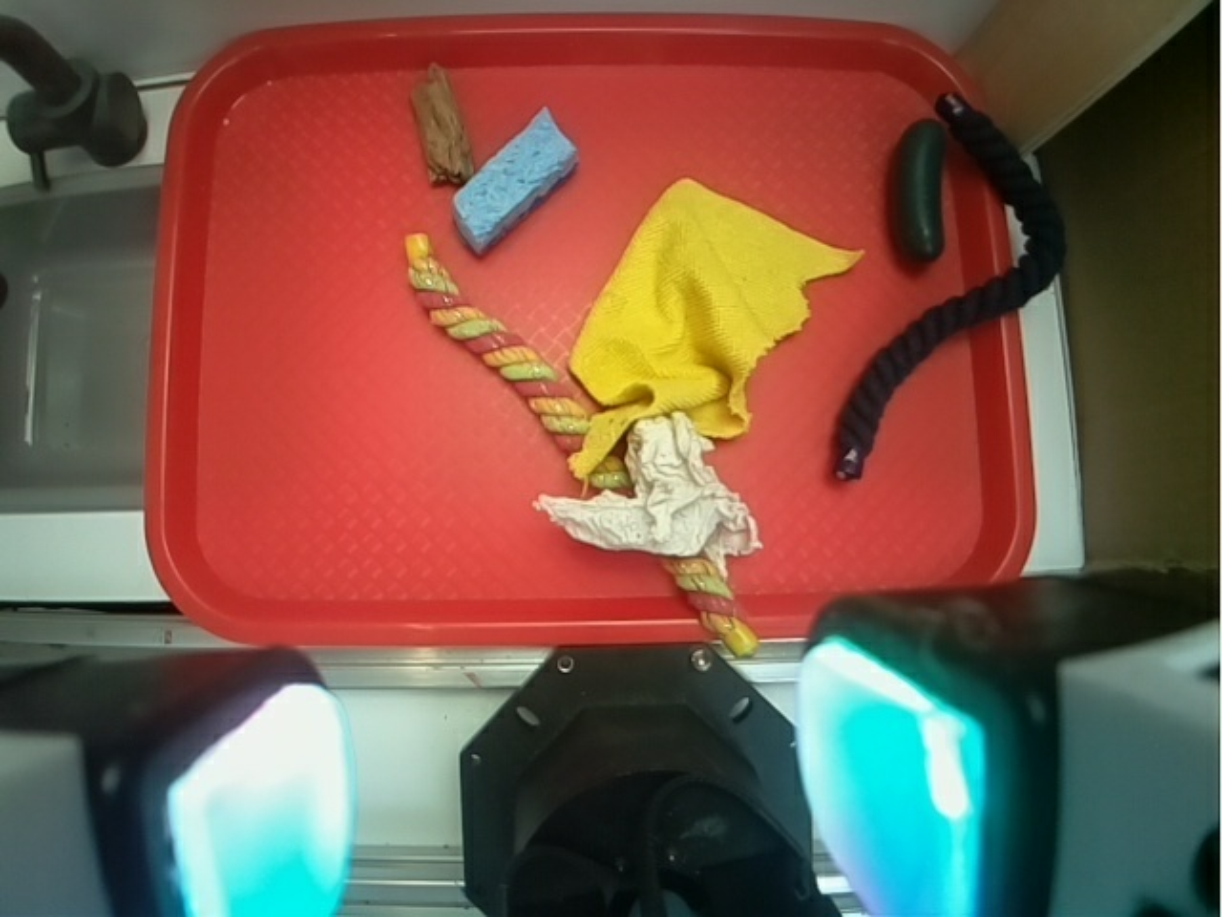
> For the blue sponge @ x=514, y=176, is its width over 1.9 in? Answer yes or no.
no
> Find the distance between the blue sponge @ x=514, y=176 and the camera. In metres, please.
0.283 m
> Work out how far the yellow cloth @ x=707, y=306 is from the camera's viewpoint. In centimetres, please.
27.3 cm
